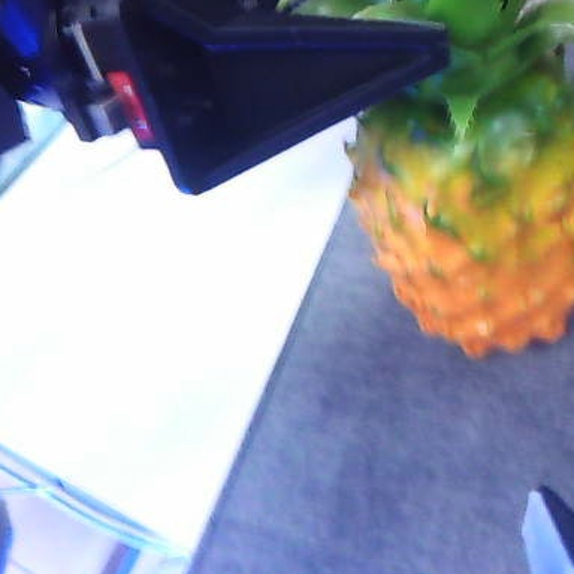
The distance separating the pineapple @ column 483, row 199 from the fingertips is 13.6cm.
